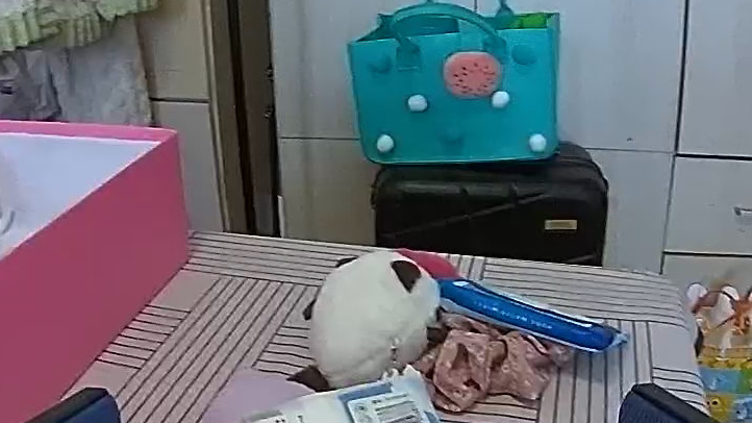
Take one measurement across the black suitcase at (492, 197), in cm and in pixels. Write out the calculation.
Actual span ≈ 34.5 cm
Opposite edges: (373, 188), (607, 206)
Span in the image = √((607 - 373)² + (206 - 188)²) = 235 px
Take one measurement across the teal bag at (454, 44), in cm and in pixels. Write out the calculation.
Actual span ≈ 29.8 cm
Opposite edges: (349, 44), (558, 44)
Span in the image = 558 - 349 = 209 px
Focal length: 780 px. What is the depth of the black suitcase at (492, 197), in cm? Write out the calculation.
Distance = focal length × actual span / span in the image = 780 × 34.5 / 235 = 114.5 cm
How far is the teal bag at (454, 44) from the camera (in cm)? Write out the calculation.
Distance = focal length × actual span / span in the image = 780 × 29.8 / 209 = 111.2 cm
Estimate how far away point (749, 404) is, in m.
1.263
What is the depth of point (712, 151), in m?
1.242
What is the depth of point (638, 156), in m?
1.272
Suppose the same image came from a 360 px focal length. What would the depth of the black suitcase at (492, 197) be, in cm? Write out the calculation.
Distance = focal length × actual span / span in the image = 360 × 34.5 / 235 = 52.9 cm
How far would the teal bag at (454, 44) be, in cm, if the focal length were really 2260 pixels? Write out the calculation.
Distance = focal length × actual span / span in the image = 2260 × 29.8 / 209 = 322.2 cm
